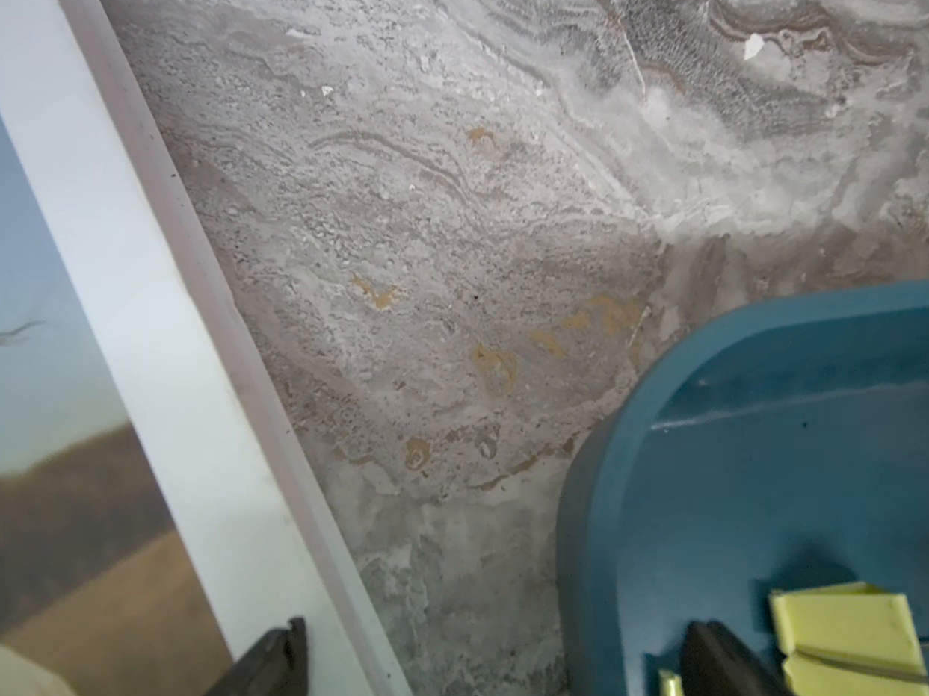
Give the straight-line distance between the storage box at pixel (916, 442) and the tool tip. Roughly is fine.
Answer: 6 inches
